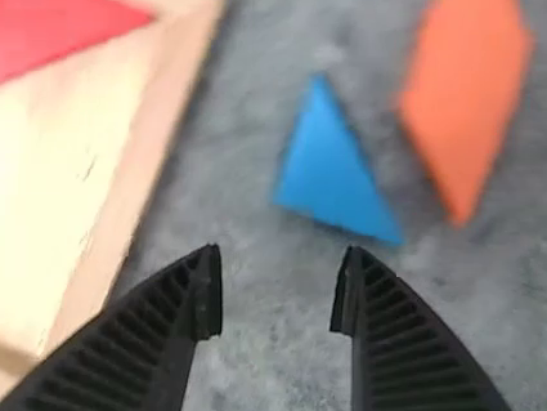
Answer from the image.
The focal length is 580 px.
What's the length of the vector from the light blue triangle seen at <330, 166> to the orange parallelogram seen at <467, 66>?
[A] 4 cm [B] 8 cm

[A]

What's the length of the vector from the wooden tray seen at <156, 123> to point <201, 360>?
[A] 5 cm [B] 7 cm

[B]

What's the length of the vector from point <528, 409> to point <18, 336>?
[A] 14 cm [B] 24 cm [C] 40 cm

[A]

